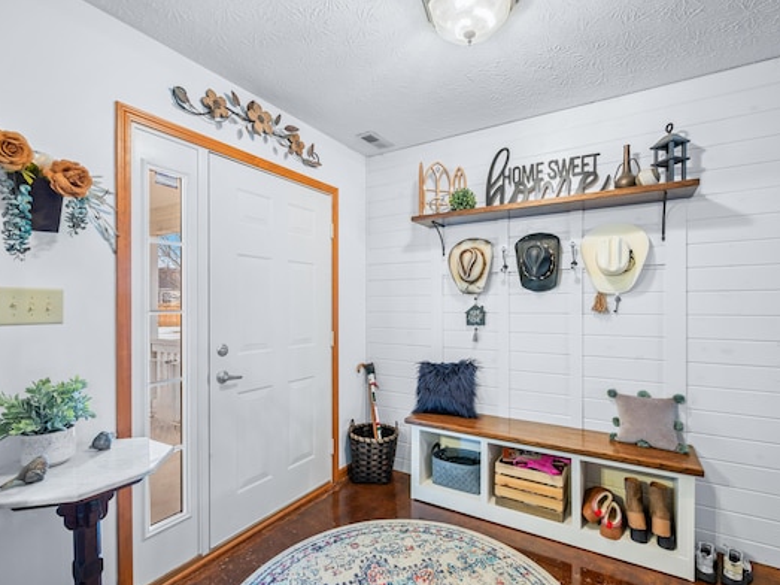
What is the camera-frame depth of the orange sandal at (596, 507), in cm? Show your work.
Edge pixels: (606, 488), (586, 521)
True size across the view ≈ 21.6 cm
Size in the image = √((606 − 586)² + (521 − 488)²) = 39 px
Focal length ≈ 400 px
Distance from the camera = focal length × true size ÷ size in the image = 400 × 21.6 ÷ 39 = 221.5 cm
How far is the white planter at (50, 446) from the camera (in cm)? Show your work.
Edge pixels: (19, 454), (77, 444)
True size across the view ≈ 19.9 cm
Size in the image = √((77 − 19)² + (454 − 444)²) = 59 px
Distance from the camera = focal length × true size ÷ size in the image = 400 × 19.9 ÷ 59 = 134.9 cm
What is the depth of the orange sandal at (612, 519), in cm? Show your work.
Edge pixels: (618, 502), (608, 539)
True size across the view ≈ 20.2 cm
Size in the image = √((618 − 608)² + (539 − 502)²) = 38 px
Distance from the camera = focal length × true size ÷ size in the image = 400 × 20.2 ÷ 38 = 212.6 cm
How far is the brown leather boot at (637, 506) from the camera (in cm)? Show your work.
Edge pixels: (631, 477), (641, 543)
True size across the view ≈ 34.8 cm
Size in the image = √((641 − 631)² + (543 − 477)²) = 67 px
Distance from the camera = focal length × true size ÷ size in the image = 400 × 34.8 ÷ 67 = 207.8 cm
